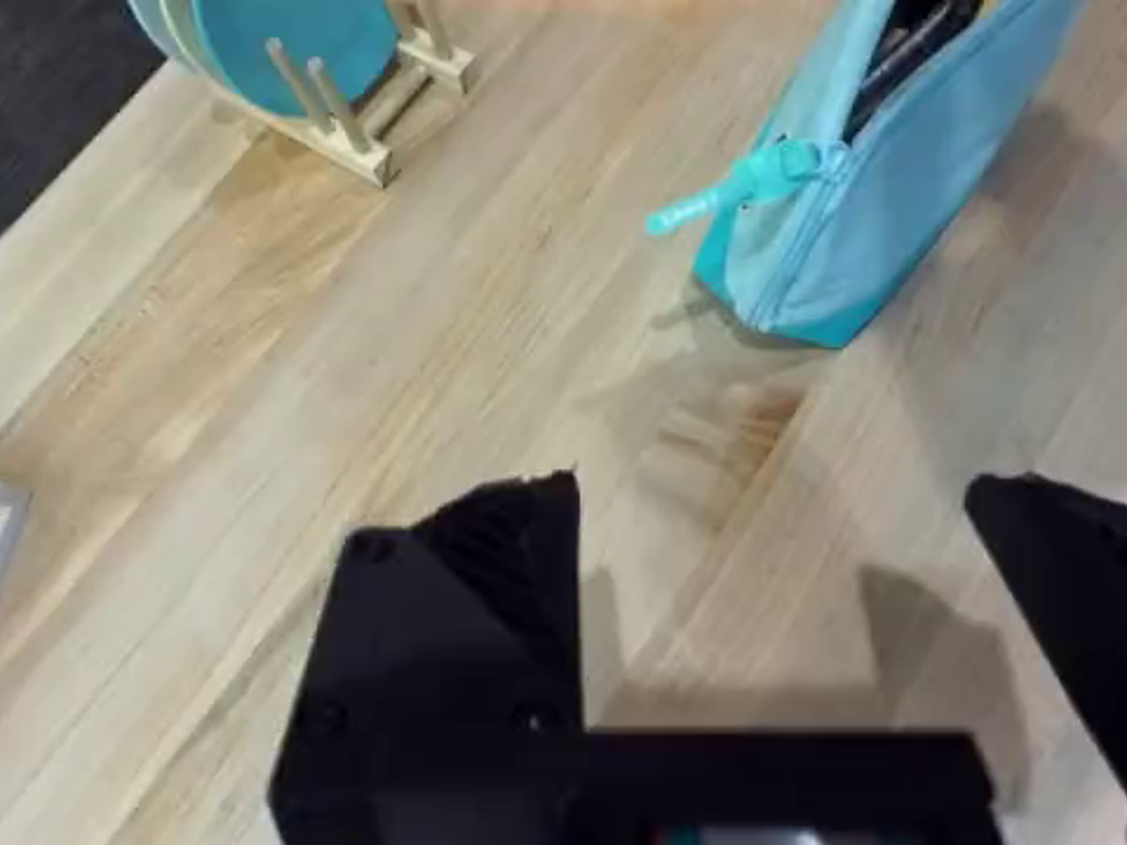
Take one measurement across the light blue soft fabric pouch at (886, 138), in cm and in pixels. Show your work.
True size ≈ 9.1 cm
Endpoints: (802, 63), (962, 205)
Size in the image = √((962 - 802)² + (205 - 63)²) = 214 px
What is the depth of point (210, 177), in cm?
45.5
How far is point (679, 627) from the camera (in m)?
0.34
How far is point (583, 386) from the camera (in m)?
0.38
